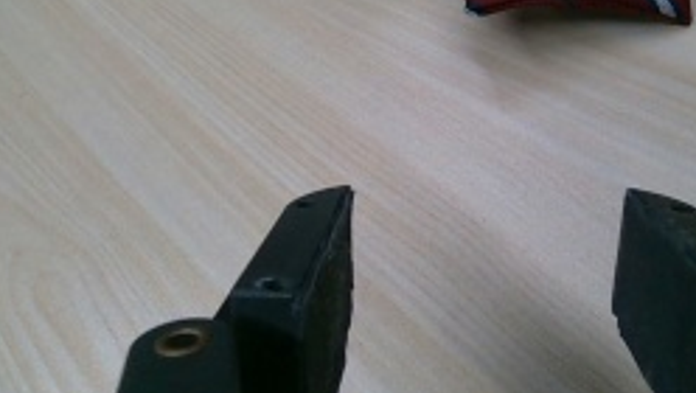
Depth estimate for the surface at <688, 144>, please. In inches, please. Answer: About 5.4 in.
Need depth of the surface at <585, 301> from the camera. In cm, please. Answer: It's 13.2 cm away.
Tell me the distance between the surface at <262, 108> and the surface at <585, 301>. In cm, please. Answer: roughly 11.1 cm
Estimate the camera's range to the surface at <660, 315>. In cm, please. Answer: It's roughly 7.9 cm from the lens.
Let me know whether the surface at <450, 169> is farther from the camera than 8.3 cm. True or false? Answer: True.
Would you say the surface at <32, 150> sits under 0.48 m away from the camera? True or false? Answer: True.
